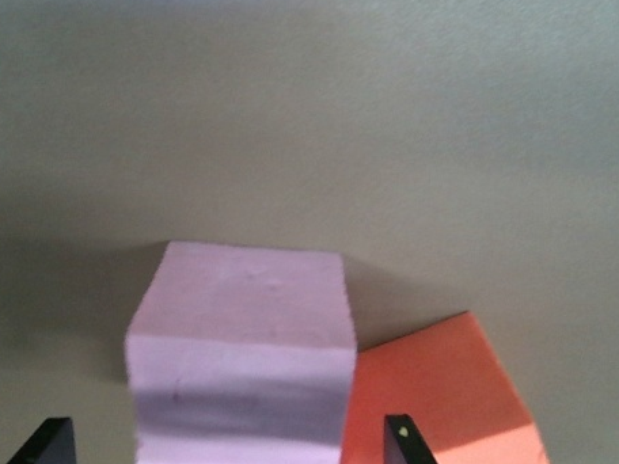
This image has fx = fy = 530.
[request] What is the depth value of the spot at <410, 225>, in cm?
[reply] 18.9
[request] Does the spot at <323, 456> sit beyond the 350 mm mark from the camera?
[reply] nope
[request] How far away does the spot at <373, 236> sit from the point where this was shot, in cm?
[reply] 19.0
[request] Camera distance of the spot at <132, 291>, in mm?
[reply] 196
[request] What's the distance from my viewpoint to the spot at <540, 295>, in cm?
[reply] 20.3
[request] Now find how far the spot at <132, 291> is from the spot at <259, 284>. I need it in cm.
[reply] 5.9
